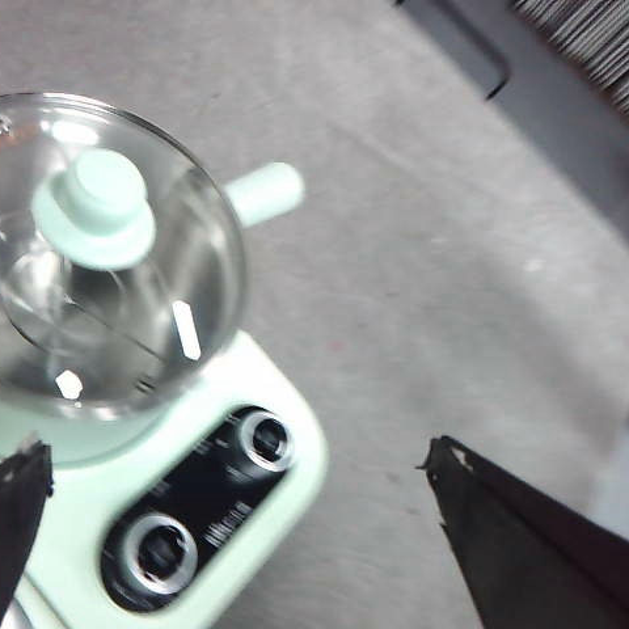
[request] Which way should I slide the picture under the crop box to centre the lid @ column 64, row 249, right or left?
[reply] right
[request] Suppose you stand behind the camera facing the same way. Which shoulder, left or right, is the lid @ column 64, row 249 closer to?
[reply] left
